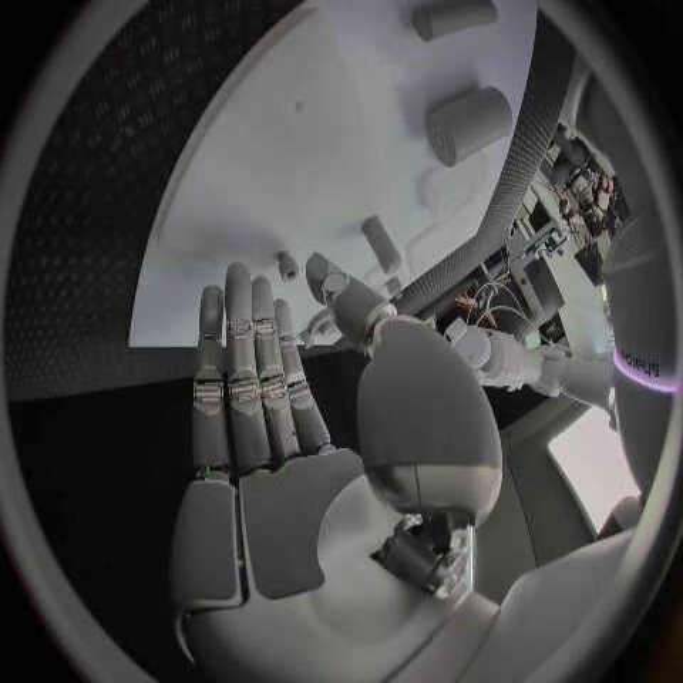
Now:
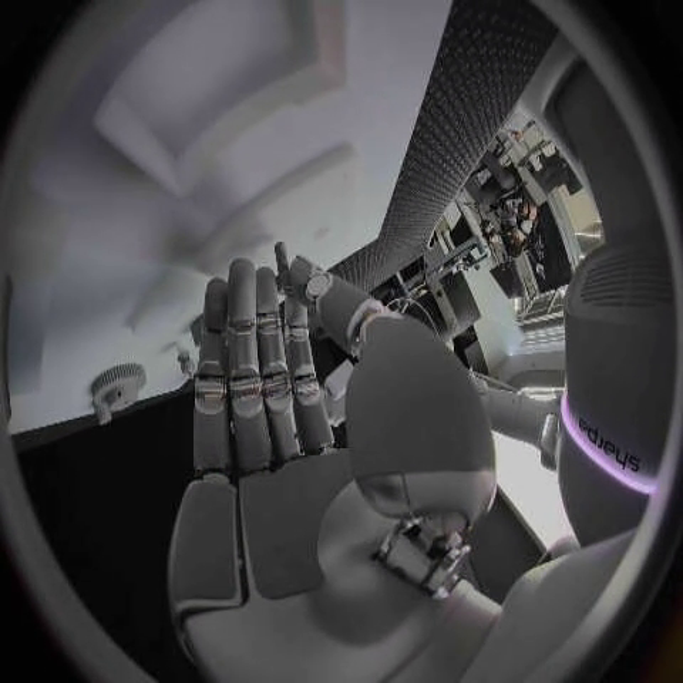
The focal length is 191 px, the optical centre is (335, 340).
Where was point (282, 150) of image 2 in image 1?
[453, 201]
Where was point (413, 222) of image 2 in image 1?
[497, 220]
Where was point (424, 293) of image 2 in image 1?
[509, 281]
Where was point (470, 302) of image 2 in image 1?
[554, 288]
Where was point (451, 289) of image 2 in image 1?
[535, 276]
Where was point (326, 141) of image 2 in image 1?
[466, 195]
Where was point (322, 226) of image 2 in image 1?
[454, 230]
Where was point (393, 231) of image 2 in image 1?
[485, 228]
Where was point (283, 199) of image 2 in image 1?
[447, 219]
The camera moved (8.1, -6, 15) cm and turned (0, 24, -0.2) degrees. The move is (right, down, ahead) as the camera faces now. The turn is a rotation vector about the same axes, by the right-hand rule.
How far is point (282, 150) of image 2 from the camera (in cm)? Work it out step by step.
Match in image 1: (453, 201)
Lens distortion: too large to triangulate
Depth by eye ≈ 7.2 cm
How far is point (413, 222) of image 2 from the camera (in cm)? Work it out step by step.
Match in image 1: (497, 220)
Lens distortion: too large to triangulate
Depth by eye ≈ 27.3 cm
